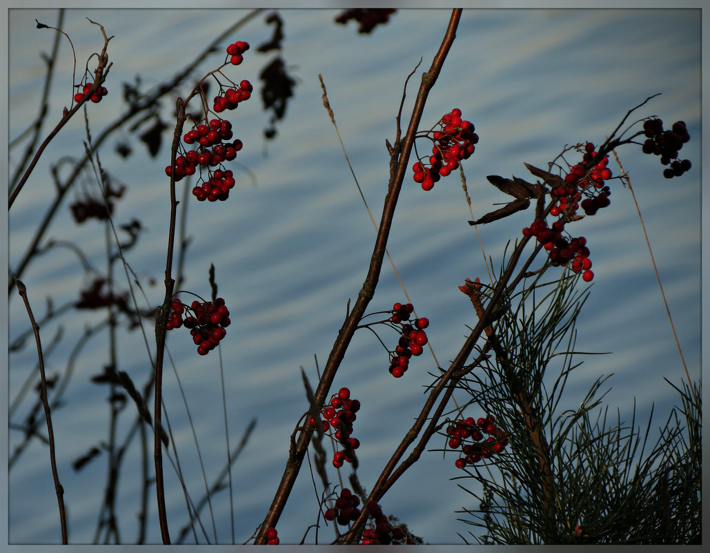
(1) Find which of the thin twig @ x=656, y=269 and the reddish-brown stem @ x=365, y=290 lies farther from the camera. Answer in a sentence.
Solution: When the thin twig @ x=656, y=269 and the reddish-brown stem @ x=365, y=290 are compared by camera distance, the farther is the thin twig.
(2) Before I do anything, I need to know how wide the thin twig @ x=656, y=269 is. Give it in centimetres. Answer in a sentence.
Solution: The breadth of the thin twig @ x=656, y=269 is about 0.2 cm.
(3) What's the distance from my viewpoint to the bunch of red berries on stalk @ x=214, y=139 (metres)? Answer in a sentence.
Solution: The camera sees the bunch of red berries on stalk @ x=214, y=139 at a depth of 0.747 m.
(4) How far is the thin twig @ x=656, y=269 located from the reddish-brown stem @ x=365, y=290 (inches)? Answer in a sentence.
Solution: The actual distance between the thin twig @ x=656, y=269 and the reddish-brown stem @ x=365, y=290 is close to 11.6 in.
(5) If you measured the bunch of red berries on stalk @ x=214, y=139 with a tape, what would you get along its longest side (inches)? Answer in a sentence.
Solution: The longest visible dimension of the bunch of red berries on stalk @ x=214, y=139 is 4.8 in.
